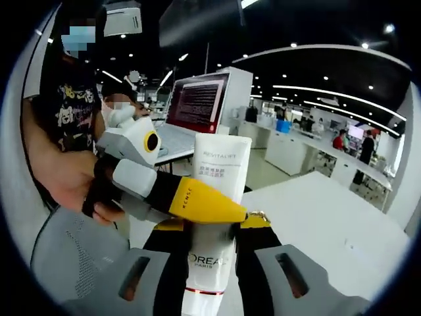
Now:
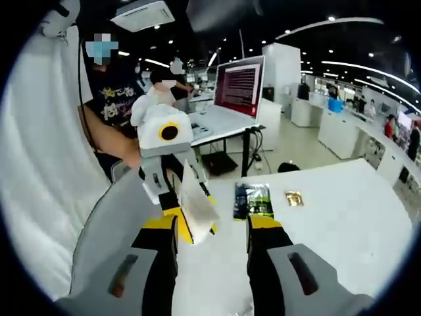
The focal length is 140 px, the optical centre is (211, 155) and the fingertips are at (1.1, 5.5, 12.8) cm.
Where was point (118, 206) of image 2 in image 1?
[60, 242]
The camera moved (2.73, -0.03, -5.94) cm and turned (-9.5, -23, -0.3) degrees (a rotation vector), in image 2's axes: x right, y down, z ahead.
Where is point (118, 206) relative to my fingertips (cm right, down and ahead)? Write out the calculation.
Match in image 1: (60, 242)
Lens distortion: too large to triangulate
Depth by eye ≈ 24.5 cm
Right of the camera ≈ -20.7 cm
Down from the camera ≈ 11.3 cm
Offset = (right, down, depth) - fingertips = (-20.7, 11.3, 24.5) - (1.1, 5.5, 12.8) = (-21.8, 5.8, 11.7) cm
If I closed now, would that point be between the fingertips? no
